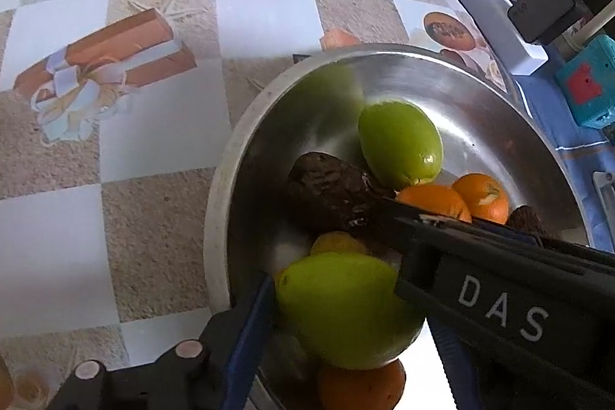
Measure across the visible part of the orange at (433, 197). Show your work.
Real size ≈ 3.1 cm
Edge pixels: (402, 189), (467, 207)
Apparent size = √((467 − 402)² + (207 − 189)²) = 67 px
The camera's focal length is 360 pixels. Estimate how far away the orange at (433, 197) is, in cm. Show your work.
Distance from the camera = focal length × real size ÷ apparent size = 360 × 3.1 ÷ 67 = 16.7 cm
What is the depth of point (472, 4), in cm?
31.1
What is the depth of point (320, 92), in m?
0.169
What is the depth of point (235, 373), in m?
0.069
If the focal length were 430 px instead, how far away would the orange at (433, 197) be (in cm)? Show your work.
Distance from the camera = focal length × real size ÷ apparent size = 430 × 3.1 ÷ 67 = 19.9 cm
